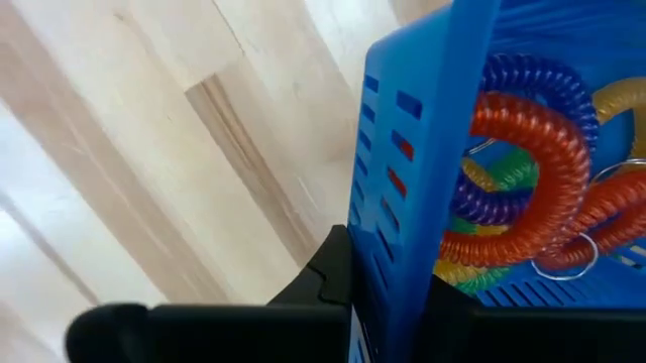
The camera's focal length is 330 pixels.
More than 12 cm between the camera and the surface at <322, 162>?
yep
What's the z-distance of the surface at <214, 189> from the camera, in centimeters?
20.8 cm from the camera.
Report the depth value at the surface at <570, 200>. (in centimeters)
About 11.7 cm from the camera.
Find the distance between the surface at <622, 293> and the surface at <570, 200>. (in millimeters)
Looks like 118 mm.
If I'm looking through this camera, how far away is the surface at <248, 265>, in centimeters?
I'd say 22.3 cm.
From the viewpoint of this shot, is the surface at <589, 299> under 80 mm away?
nope
